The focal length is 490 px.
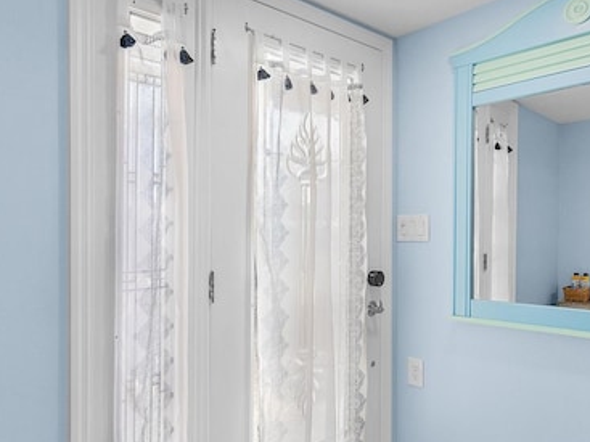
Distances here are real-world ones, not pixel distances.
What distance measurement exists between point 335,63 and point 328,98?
0.70 feet

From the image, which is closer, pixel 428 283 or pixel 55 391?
pixel 55 391

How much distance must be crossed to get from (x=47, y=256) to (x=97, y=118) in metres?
0.43

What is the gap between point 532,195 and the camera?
2009mm

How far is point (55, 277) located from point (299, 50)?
1288 millimetres

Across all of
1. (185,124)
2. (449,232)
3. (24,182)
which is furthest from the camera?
(449,232)

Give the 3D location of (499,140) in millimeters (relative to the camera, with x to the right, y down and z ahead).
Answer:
(887, -345, 2111)

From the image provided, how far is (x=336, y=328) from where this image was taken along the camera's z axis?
6.93ft

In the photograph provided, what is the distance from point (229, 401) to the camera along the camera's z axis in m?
1.78

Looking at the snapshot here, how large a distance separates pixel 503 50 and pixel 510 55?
35 millimetres

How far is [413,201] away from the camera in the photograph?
2401mm

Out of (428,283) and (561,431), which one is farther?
(428,283)

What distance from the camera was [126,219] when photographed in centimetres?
152

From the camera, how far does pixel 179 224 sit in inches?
64.8

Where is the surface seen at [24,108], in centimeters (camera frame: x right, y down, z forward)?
(-74, -30, 140)

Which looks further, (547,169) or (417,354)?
(417,354)

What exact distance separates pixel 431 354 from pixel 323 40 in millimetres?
1522

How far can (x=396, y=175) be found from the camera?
2480 millimetres

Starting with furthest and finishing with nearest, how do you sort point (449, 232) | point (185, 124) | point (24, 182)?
point (449, 232) → point (185, 124) → point (24, 182)

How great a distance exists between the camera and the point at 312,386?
198cm

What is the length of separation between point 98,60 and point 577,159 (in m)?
1.74

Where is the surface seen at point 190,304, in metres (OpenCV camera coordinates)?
(-0.35, 0.29, 1.67)

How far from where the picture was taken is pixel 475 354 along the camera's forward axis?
6.99 ft
